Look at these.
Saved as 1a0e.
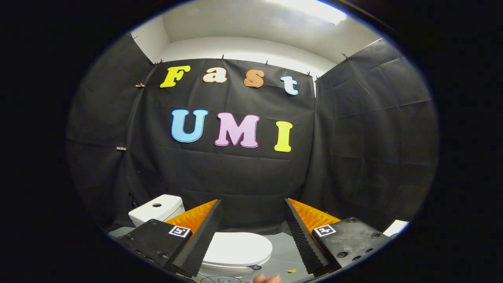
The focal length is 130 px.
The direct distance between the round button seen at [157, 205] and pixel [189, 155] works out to 22 inches.
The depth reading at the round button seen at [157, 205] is 16 inches.
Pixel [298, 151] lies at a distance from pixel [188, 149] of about 37 inches.
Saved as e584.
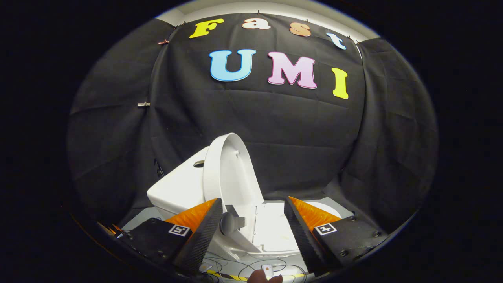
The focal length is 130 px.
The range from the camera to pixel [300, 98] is 30 inches.
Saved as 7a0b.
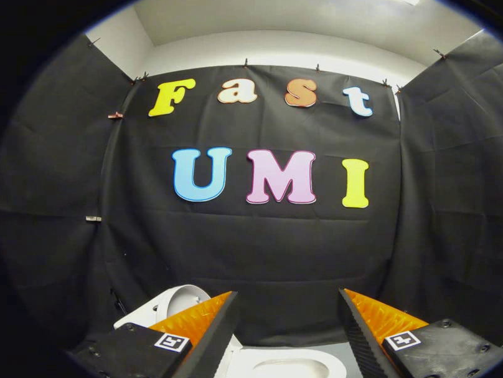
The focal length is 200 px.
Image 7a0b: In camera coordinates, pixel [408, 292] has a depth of 28 inches.
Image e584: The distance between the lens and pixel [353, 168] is 36 inches.
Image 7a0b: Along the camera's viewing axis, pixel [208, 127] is 43 inches out.
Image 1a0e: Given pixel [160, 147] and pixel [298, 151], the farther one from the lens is pixel [298, 151].
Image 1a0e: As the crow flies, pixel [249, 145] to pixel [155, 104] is 39 inches.
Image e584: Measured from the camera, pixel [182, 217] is 4 inches away.
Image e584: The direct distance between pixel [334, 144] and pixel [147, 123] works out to 59 inches.
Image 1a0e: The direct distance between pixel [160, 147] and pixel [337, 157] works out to 56 inches.
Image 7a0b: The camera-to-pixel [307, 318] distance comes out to 35 inches.
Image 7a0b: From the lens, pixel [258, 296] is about 36 inches away.
